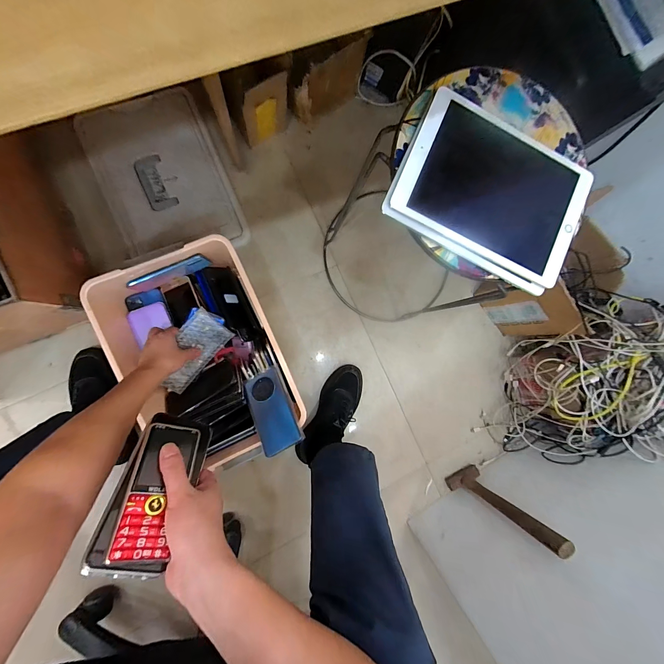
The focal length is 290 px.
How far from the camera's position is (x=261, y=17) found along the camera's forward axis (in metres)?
0.12

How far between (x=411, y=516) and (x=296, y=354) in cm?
53.2

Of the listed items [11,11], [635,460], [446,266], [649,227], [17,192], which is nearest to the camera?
[11,11]

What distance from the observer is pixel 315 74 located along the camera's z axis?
63.1 cm

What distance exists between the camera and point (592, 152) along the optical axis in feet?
2.17

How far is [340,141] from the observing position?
2.534 feet

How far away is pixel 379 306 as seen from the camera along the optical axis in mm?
793

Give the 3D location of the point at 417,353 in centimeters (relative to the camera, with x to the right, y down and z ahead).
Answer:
(24.2, 6.0, 82.5)

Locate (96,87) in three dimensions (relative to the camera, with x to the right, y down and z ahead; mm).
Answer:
(-98, -102, 122)

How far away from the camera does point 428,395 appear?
841 mm

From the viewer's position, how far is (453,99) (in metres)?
0.36

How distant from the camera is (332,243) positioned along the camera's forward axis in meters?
0.78

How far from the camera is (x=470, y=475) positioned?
0.78 meters

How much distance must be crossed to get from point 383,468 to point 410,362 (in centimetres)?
29.1

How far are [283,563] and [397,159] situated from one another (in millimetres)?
907

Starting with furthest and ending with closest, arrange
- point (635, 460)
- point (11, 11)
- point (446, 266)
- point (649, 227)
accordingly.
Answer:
1. point (649, 227)
2. point (635, 460)
3. point (446, 266)
4. point (11, 11)

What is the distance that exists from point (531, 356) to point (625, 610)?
0.55m

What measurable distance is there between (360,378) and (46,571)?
61.7cm

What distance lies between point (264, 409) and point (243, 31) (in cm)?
54.7

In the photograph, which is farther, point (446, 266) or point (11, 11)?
point (446, 266)

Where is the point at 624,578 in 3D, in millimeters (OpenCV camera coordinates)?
(611, 517, 614)

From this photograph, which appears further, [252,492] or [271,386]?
[252,492]

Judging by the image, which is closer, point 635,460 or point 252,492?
point 635,460
